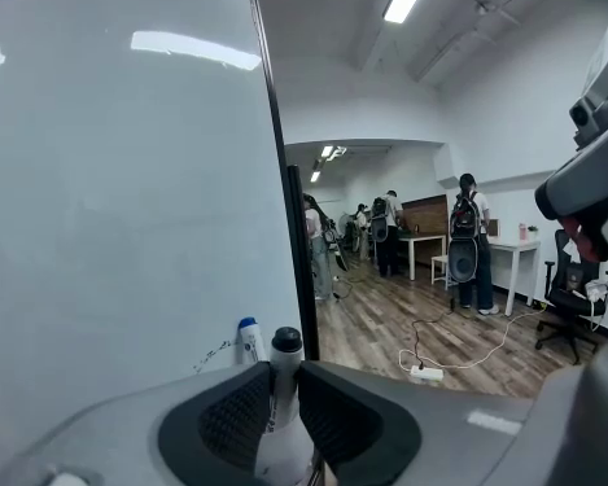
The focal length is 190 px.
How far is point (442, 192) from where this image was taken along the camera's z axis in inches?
115.85

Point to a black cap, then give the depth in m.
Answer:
(287, 340), 0.099 m

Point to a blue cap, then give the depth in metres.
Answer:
(248, 322), 0.163 metres

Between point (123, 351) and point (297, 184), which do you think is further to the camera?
point (297, 184)

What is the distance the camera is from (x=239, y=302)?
162mm

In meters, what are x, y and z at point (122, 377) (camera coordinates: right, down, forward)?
(-0.092, 0.067, 0.061)

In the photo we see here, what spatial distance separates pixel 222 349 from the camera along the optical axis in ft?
0.436

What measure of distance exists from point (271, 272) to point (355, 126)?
2864mm

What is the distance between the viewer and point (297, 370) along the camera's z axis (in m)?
0.095

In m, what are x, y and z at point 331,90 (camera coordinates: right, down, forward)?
(0.404, -2.100, 2.369)

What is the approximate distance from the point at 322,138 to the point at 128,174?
2.752 m

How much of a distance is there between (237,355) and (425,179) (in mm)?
4004

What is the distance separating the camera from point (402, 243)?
13.115 feet

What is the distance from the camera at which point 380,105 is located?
2.446 m

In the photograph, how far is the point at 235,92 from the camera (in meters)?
0.186

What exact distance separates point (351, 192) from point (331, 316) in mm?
3163

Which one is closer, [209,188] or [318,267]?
[209,188]

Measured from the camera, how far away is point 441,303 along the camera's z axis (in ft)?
7.271

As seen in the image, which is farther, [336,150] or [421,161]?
[336,150]
